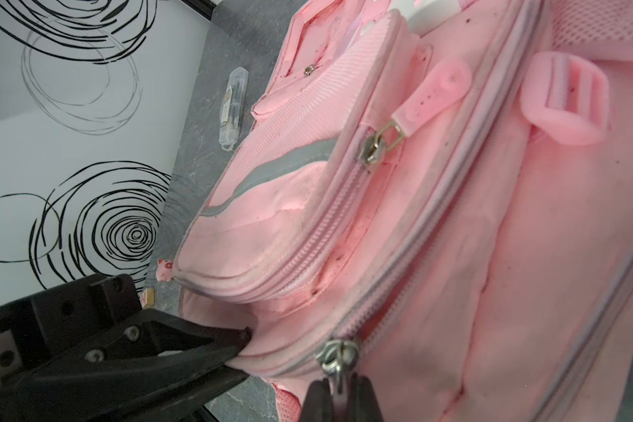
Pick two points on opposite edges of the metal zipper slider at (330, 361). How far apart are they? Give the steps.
True size ≈ 1.1 cm
Endpoints: (316, 355), (352, 371)
Apparent size = √((352 - 316)² + (371 - 355)²) = 39 px
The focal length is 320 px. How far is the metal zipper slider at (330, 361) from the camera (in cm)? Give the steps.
Depth = focal length · true size / apparent size = 320 · 1.1 / 39 = 9.0 cm
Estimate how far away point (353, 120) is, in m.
0.114
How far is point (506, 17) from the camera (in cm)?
12.2
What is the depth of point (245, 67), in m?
0.579
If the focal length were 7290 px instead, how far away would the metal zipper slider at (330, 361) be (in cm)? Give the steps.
Depth = focal length · true size / apparent size = 7290 · 1.1 / 39 = 205.6 cm
